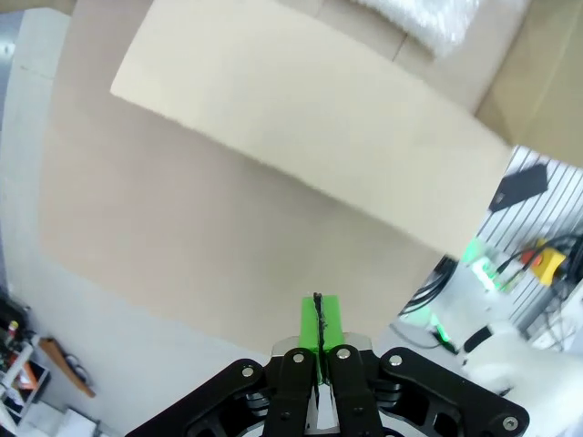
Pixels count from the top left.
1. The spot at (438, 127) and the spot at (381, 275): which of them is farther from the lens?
The spot at (381, 275)
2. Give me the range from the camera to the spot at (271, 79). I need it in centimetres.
23.1 cm
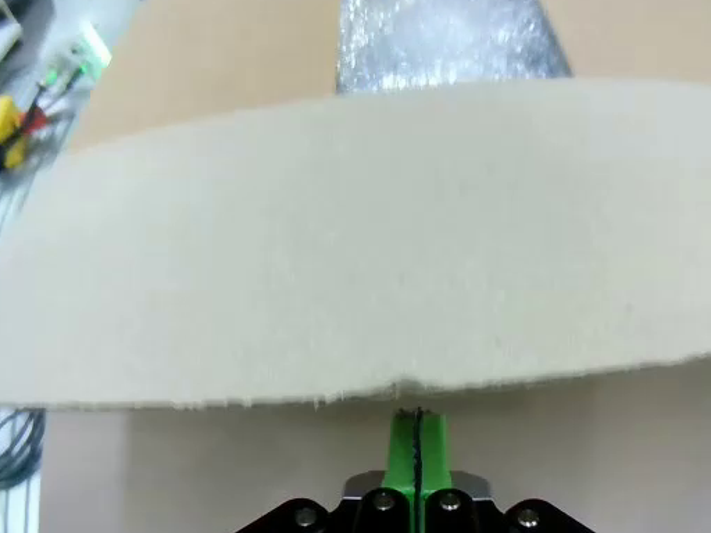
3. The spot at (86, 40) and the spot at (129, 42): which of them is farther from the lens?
The spot at (86, 40)
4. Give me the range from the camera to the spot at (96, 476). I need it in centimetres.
22.4 cm
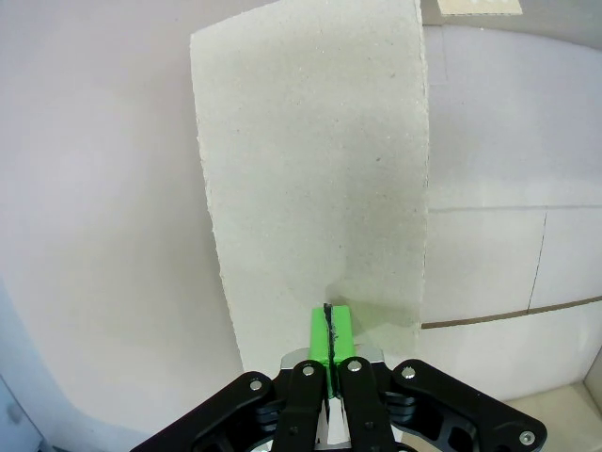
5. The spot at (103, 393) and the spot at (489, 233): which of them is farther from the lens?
The spot at (103, 393)
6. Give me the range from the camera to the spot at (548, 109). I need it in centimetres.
18.4 cm
